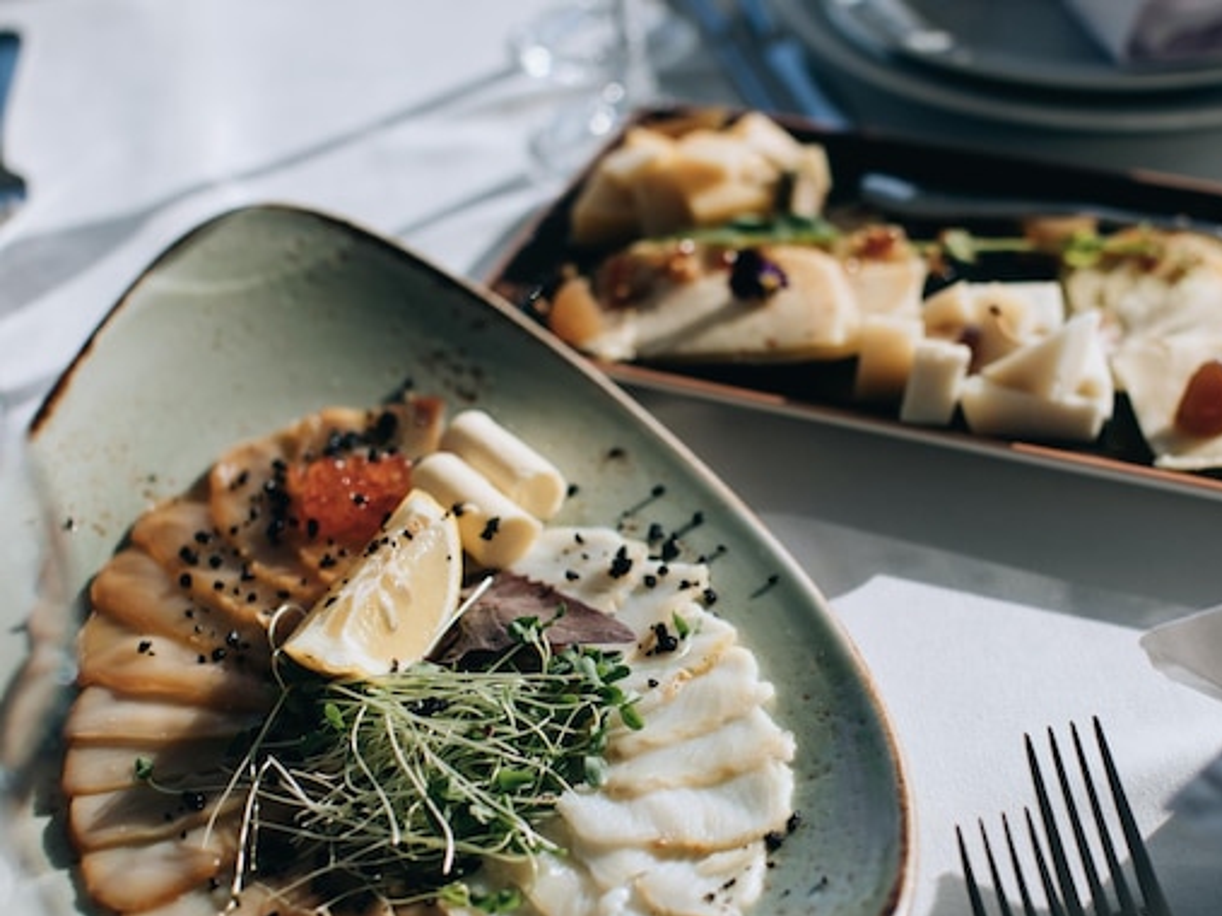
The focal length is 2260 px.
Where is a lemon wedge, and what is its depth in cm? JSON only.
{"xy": [386, 596], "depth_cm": 52.8}
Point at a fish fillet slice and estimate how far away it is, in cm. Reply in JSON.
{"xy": [165, 668], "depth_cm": 53.0}
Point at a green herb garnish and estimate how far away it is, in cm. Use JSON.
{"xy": [427, 767], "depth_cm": 50.9}
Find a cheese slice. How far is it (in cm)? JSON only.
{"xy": [1165, 394], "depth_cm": 61.2}
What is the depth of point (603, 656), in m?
0.529
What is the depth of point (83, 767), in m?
0.510
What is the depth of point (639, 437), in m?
0.591
